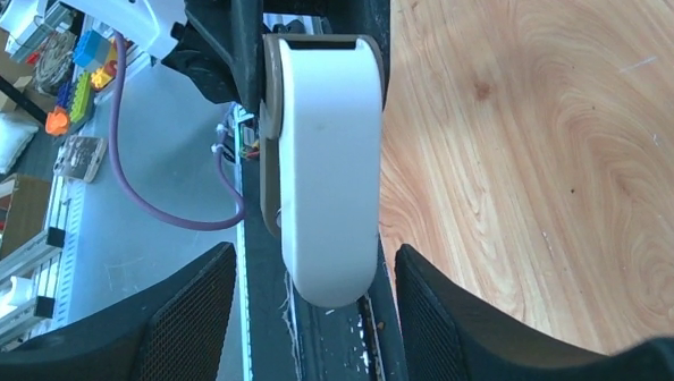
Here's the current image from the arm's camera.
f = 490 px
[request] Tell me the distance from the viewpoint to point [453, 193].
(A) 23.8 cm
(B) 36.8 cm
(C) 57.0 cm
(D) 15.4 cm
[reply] (B) 36.8 cm
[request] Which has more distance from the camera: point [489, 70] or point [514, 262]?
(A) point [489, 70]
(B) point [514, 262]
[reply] (A) point [489, 70]
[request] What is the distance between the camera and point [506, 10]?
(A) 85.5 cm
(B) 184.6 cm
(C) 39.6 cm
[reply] (C) 39.6 cm
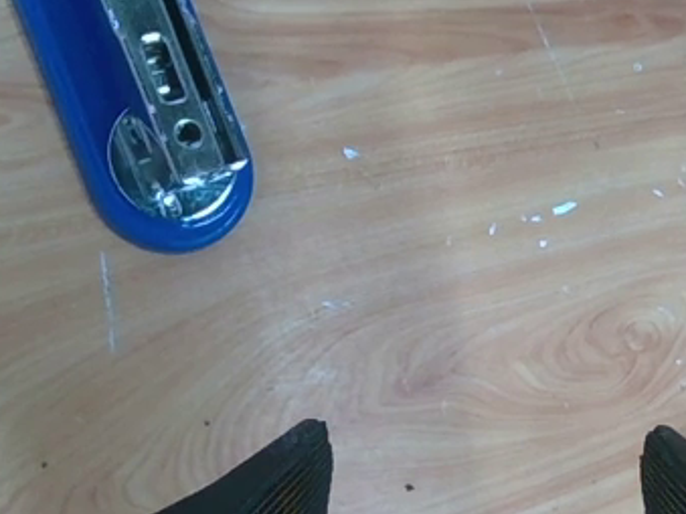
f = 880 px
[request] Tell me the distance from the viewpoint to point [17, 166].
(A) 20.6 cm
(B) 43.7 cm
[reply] (A) 20.6 cm
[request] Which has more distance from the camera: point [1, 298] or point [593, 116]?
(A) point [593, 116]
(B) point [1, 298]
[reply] (A) point [593, 116]
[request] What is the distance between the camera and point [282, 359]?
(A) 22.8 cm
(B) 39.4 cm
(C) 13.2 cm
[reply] (A) 22.8 cm
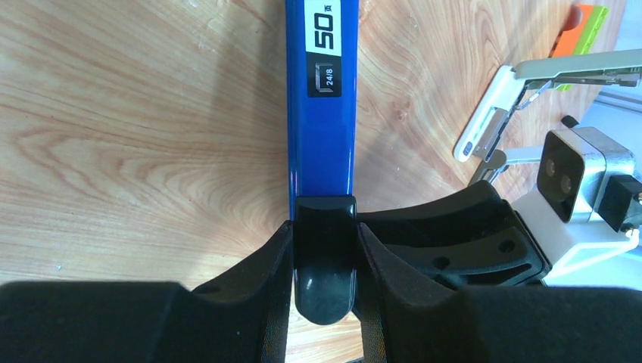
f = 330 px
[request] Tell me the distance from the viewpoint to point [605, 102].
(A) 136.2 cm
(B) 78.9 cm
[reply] (B) 78.9 cm
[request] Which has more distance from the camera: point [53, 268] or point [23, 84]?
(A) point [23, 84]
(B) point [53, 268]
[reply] (B) point [53, 268]
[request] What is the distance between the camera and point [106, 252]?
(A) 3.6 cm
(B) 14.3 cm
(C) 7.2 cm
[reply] (B) 14.3 cm
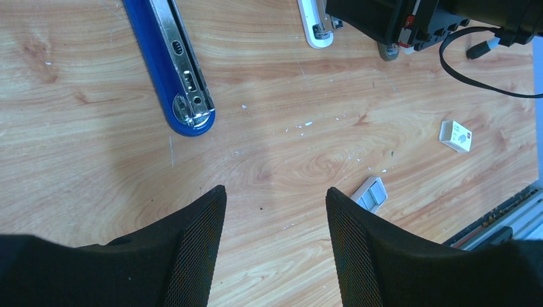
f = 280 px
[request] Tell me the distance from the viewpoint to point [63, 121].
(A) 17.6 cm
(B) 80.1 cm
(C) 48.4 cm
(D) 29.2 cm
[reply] (A) 17.6 cm
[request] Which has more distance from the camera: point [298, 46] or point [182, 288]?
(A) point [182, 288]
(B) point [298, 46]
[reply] (B) point [298, 46]
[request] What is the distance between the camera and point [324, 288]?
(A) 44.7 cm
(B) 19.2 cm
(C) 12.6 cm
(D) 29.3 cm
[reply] (D) 29.3 cm
